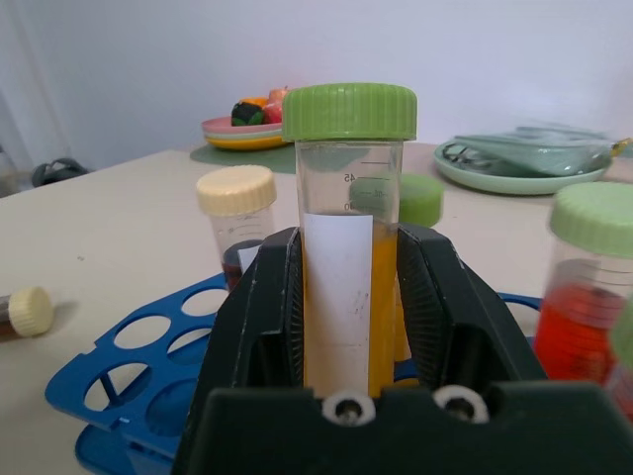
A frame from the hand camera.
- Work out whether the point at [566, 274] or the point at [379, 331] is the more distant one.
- the point at [566, 274]
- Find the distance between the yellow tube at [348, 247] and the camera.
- 3.5 in
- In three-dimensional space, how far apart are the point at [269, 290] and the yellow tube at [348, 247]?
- 1.0 in
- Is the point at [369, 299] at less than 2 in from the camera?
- no
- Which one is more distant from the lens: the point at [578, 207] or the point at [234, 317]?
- the point at [578, 207]
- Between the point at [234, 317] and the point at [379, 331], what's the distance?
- 1.7 in
